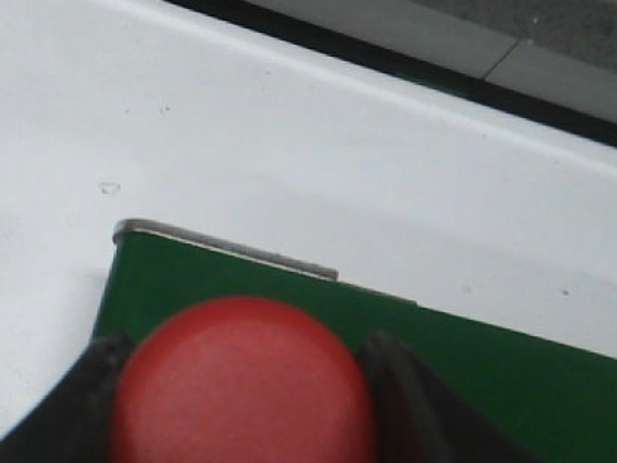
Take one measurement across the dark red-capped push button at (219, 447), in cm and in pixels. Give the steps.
Physical size ≈ 3.6 cm
Edges: (111, 447), (374, 447)
Size in pixels = 374 - 111 = 263 px
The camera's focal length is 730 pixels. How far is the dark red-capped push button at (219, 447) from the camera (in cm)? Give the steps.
Distance from the camera = focal length × physical size / size in pixels = 730 × 3.6 / 263 = 10.0 cm
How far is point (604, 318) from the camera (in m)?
0.375
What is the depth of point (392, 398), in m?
0.102
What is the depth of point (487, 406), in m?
0.261
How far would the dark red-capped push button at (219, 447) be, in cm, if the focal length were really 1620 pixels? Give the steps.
Distance from the camera = focal length × physical size / size in pixels = 1620 × 3.6 / 263 = 22.2 cm
